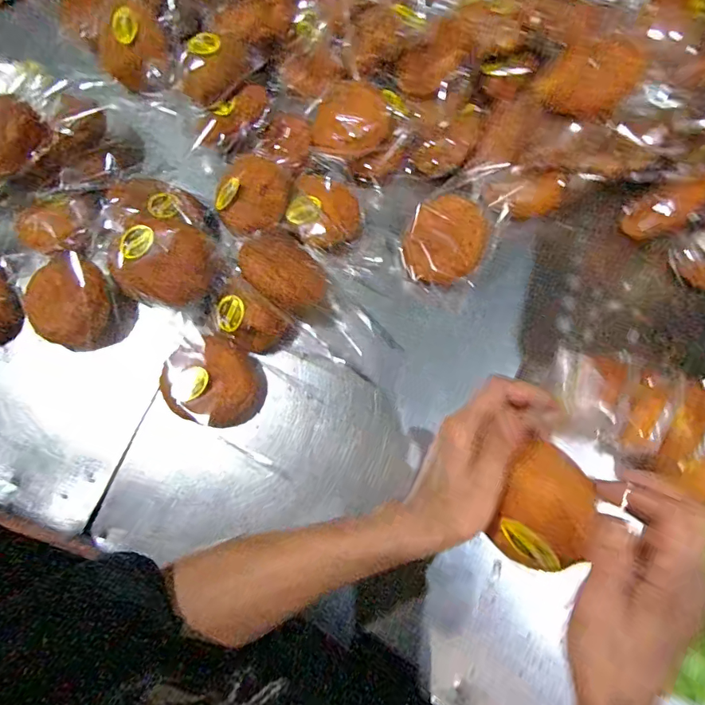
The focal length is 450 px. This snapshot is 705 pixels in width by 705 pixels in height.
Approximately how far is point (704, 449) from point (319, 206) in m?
0.45

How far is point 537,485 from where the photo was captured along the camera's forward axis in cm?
28.8

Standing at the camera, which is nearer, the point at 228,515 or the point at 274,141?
the point at 228,515

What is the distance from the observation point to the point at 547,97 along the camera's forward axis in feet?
1.53

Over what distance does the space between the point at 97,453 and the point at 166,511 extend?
0.358 feet

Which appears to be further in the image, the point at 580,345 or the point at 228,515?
the point at 580,345

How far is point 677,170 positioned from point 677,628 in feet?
1.49

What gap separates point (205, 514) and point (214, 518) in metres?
0.01

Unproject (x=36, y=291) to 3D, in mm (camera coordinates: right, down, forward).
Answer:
(-349, -68, 497)

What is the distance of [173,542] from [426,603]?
26.7cm

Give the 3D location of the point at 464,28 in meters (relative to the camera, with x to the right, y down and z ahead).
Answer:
(0.124, -0.359, 0.496)

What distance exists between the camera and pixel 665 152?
479mm

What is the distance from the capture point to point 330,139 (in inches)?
21.54

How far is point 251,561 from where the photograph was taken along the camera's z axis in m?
0.34

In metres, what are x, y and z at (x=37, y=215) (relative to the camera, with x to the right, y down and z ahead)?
(-0.363, -0.158, 0.519)

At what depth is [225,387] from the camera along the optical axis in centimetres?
48.2

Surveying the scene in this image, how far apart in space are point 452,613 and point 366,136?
53.6 cm

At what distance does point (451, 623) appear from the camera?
45.5cm

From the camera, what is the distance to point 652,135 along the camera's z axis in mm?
478

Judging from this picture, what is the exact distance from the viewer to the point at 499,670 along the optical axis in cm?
44.5

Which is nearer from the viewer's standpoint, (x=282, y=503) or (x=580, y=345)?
(x=282, y=503)
